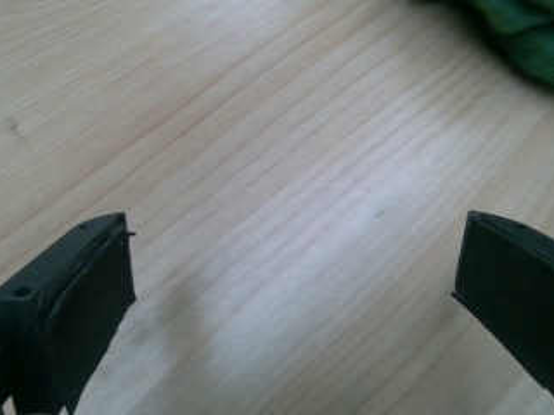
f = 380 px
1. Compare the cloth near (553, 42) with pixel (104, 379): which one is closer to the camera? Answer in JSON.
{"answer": "pixel (104, 379)"}
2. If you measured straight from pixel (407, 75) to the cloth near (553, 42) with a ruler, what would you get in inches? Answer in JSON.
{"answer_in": 1.8}
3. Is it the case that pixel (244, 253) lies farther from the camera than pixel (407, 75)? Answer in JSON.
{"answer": false}
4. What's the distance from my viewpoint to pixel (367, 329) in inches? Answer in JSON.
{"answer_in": 4.5}
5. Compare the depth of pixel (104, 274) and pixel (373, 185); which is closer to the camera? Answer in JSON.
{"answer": "pixel (104, 274)"}
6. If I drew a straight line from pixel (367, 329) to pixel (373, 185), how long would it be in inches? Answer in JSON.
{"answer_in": 1.9}
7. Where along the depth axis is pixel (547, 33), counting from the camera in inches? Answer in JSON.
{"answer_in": 5.3}
